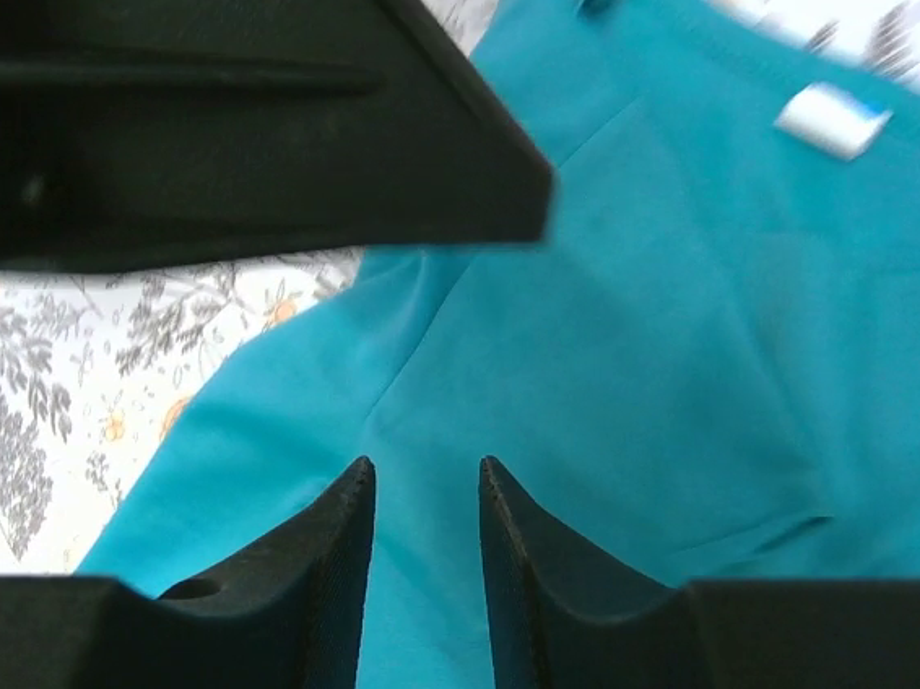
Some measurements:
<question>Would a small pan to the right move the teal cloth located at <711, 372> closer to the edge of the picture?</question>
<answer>no</answer>
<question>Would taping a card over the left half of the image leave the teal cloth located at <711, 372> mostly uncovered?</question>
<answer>yes</answer>
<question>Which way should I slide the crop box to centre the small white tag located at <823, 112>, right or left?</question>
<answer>right</answer>
